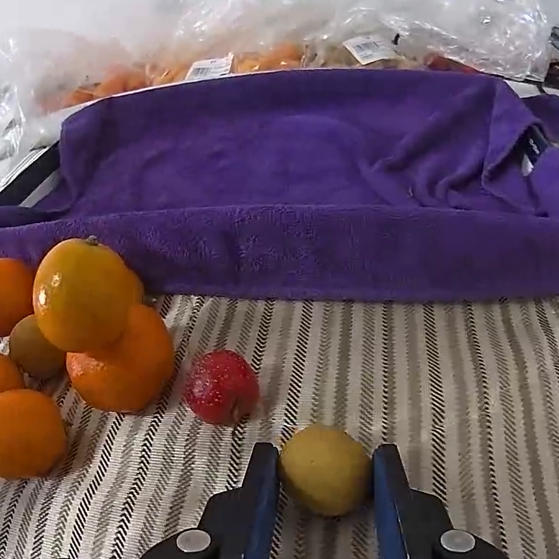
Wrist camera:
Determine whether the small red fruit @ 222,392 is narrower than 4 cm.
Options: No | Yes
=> Yes
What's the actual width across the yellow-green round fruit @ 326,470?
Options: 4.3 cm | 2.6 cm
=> 2.6 cm
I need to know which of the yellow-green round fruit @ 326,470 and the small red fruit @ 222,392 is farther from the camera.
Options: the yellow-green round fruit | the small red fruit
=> the small red fruit
